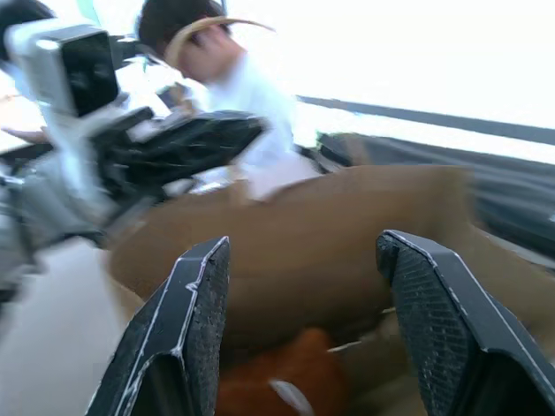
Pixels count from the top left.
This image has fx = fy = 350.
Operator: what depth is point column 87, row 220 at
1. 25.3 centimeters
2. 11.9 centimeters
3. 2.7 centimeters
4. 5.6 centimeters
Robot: 1. 25.3 centimeters
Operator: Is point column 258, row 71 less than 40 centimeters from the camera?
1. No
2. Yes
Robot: 1. No
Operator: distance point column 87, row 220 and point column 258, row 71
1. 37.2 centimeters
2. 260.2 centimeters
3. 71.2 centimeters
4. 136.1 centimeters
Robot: 3. 71.2 centimeters
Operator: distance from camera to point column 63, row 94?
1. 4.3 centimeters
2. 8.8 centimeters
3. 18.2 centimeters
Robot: 3. 18.2 centimeters
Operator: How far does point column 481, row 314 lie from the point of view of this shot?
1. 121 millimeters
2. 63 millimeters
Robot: 2. 63 millimeters
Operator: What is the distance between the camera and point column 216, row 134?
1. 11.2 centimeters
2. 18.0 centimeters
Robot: 2. 18.0 centimeters
